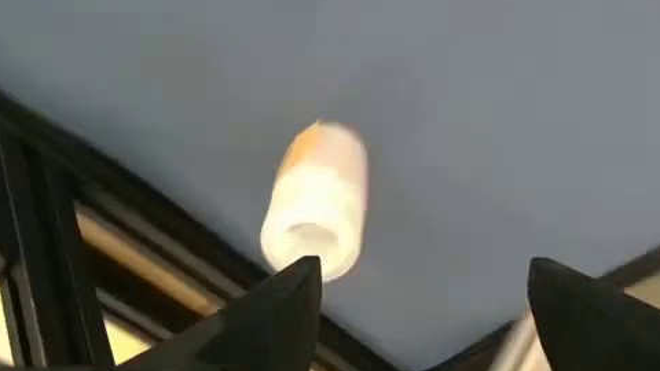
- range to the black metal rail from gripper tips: 14 centimeters.
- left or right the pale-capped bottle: Left.
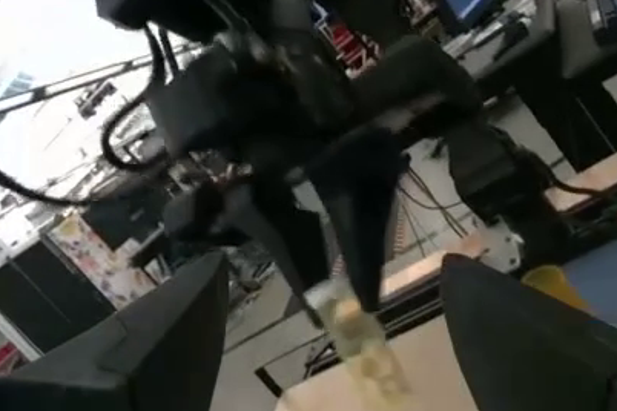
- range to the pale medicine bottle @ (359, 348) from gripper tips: 14 centimeters.
